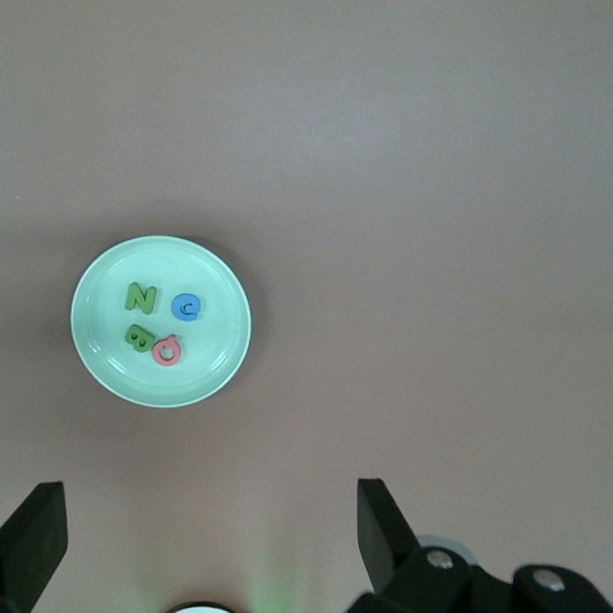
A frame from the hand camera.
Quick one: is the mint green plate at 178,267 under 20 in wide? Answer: Yes
